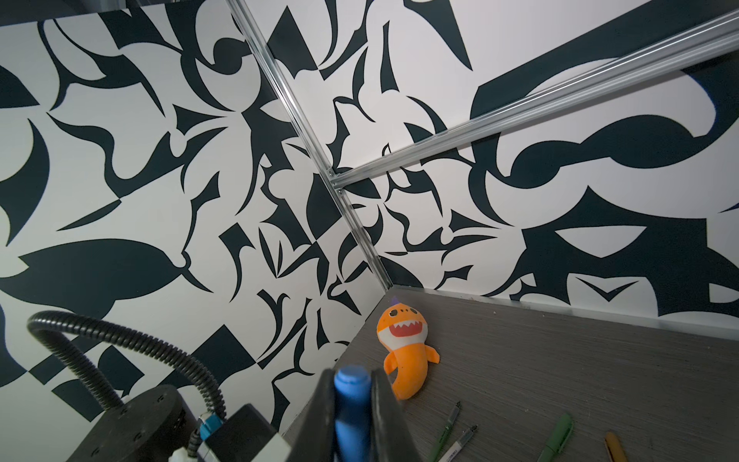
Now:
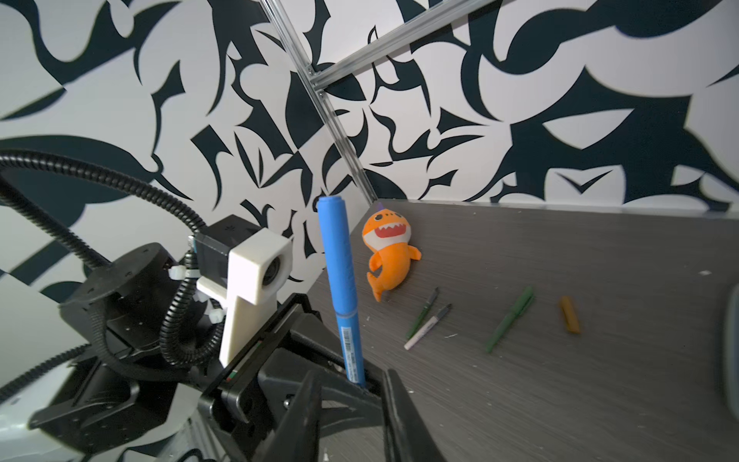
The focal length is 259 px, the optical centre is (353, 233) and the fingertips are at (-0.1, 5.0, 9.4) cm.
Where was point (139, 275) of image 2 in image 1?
[147, 442]
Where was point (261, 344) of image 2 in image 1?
out of view
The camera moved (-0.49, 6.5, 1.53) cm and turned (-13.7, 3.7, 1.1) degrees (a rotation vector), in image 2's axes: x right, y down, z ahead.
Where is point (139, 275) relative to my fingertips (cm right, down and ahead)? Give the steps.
In image 1: (147, 442)
Lens distortion: small, but non-square pixels can throw off triangulation
Depth by eye ≈ 18.0 cm
Right of the camera ≈ -14.8 cm
Down from the camera ≈ 2.7 cm
Offset = (right, down, depth) - fingertips = (-14.8, 2.7, 18.0) - (-0.1, 5.0, 9.4) = (-14.7, -2.3, 8.6) cm
Between the fingers? no
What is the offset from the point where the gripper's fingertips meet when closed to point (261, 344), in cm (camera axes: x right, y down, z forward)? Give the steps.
In image 1: out of view, so can't triangulate
Depth by eye ≈ 17.7 cm
Right of the camera ≈ -6.2 cm
Down from the camera ≈ 7.1 cm
Offset = (right, down, depth) - fingertips = (-6.2, 7.1, 17.7) - (-0.1, 5.0, 9.4) = (-6.1, 2.1, 8.3) cm
Between the fingers? no
